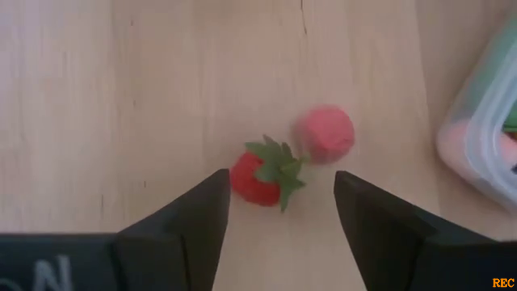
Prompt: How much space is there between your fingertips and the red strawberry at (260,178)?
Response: Distance is 2.4cm.

